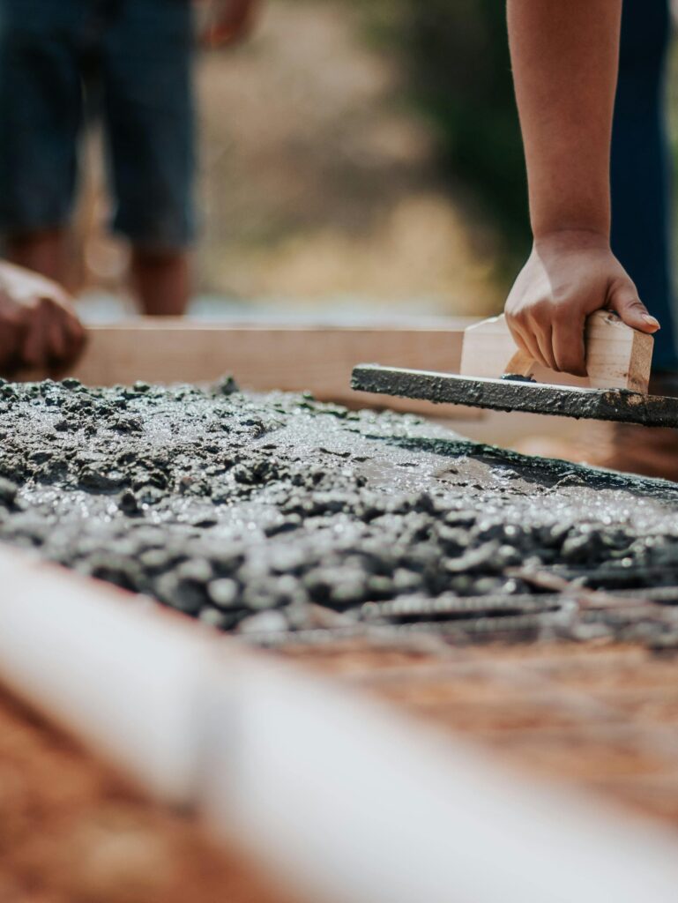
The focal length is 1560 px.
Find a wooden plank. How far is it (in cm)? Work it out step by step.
Position in the image: (267, 358)
Endpoints: (22, 376), (458, 358)
Size in the image = sqrt((458 - 22)**2 + (376 - 358)**2) = 436 px
Physical size ~ 42.8 cm
Distance from the camera = focal length * physical size / size in the image = 1560 * 42.8 / 436 = 153.1 cm
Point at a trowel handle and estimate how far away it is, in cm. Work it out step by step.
Position in the image: (602, 354)
Endpoints: (461, 350), (651, 355)
Size in the image = sqrt((651 - 461)**2 + (355 - 350)**2) = 190 px
Physical size ~ 14.0 cm
Distance from the camera = focal length * physical size / size in the image = 1560 * 14.0 / 190 = 114.9 cm
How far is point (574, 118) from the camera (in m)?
1.196
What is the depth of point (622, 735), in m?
0.785
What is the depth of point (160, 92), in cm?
193.9
